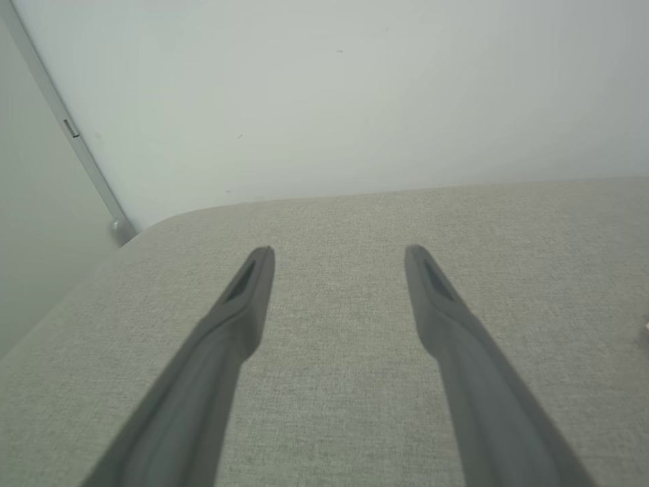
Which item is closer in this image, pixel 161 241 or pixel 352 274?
pixel 352 274

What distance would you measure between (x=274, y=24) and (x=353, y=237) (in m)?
0.395

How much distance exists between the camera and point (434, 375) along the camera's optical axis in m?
0.199

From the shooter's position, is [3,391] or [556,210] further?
[556,210]

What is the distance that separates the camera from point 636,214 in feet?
0.947

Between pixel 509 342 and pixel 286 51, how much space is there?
1.750ft

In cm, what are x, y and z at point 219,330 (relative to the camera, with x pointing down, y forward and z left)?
(2.0, 7.7, 2.3)

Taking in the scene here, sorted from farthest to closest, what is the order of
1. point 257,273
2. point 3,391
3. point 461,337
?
point 3,391, point 257,273, point 461,337

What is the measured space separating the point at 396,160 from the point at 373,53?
0.601 ft

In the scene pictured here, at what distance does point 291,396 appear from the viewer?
0.684 ft

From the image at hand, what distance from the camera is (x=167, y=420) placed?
61 mm

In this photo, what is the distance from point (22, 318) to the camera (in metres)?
0.604

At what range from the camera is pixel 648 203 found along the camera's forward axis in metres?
0.299

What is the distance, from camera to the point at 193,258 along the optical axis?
1.227 ft

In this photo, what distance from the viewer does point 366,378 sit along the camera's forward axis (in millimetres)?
207

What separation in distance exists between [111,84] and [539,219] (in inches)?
29.29

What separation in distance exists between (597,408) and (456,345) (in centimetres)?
16.5

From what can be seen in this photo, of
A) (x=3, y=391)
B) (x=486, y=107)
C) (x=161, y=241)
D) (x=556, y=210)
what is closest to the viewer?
(x=3, y=391)

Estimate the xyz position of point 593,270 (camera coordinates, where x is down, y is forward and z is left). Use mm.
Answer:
(22, 237, -210)

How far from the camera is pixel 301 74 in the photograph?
550mm

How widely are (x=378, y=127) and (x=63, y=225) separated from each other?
0.645 meters

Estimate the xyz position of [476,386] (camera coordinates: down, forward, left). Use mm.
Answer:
(28, 62, -30)

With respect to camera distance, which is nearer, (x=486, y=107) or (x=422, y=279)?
(x=422, y=279)
